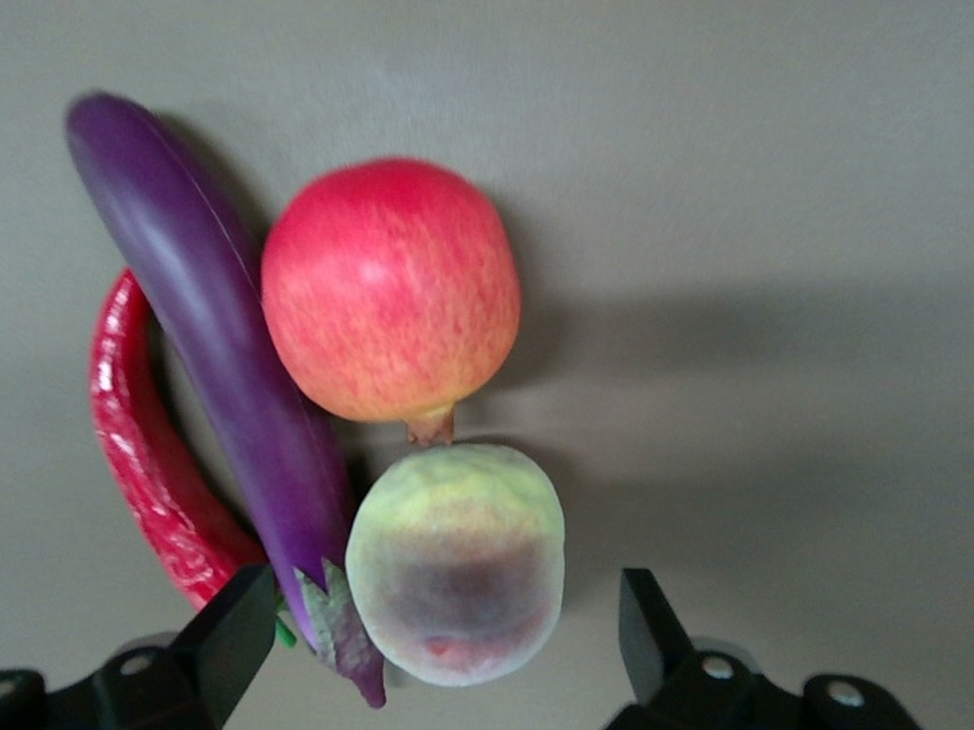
forward reach from fingertips to the peach ... 0.5 centimeters
vertical error from the tool axis to the peach, wrist view ... up 0.3 centimeters
